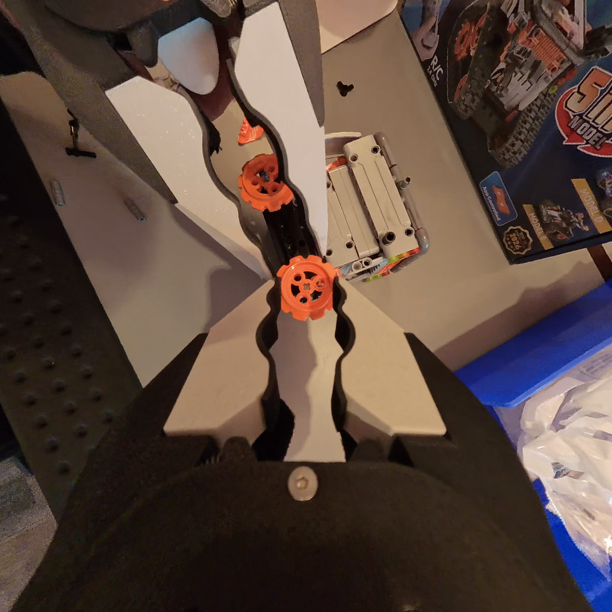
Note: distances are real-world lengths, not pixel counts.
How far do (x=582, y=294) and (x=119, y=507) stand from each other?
42.5 cm

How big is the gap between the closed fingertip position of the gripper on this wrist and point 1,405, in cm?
28.8

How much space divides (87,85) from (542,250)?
343mm

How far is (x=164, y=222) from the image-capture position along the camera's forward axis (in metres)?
0.261

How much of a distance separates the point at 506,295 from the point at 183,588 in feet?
1.137

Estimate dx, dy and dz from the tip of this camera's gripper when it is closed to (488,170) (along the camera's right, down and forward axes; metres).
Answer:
(0.189, -0.127, 0.115)

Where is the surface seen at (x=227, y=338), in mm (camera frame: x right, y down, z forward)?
(-28, 11, 90)

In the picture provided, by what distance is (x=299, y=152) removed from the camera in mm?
115

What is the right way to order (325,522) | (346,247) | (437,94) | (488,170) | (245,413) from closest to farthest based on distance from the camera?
1. (325,522)
2. (245,413)
3. (346,247)
4. (488,170)
5. (437,94)

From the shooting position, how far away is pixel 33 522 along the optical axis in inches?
42.06

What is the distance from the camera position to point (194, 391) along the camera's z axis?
71 millimetres

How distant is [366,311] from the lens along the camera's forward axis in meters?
0.105

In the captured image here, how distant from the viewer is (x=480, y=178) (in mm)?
279

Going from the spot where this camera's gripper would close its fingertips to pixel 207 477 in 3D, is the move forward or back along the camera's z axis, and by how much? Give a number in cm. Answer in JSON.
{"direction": "back", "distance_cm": 10.2}

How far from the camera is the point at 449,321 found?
27.6cm

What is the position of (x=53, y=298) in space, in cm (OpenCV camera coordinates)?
(-22.5, -0.7, 22.9)

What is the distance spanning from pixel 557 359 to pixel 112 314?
1.243 feet

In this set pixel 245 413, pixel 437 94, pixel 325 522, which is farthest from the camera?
pixel 437 94

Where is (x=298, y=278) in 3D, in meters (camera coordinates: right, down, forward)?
(-0.005, -0.016, 0.151)

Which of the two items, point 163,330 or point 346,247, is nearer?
point 346,247

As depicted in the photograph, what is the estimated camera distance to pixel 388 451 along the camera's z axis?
0.065 metres

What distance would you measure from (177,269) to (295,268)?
16.8 centimetres

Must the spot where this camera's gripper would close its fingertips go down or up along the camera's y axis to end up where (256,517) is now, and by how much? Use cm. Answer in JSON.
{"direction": "down", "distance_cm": 5.2}

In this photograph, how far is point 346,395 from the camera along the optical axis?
0.071 meters

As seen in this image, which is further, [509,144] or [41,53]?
[509,144]

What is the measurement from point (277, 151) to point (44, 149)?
0.959 ft

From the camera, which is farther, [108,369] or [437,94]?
[437,94]
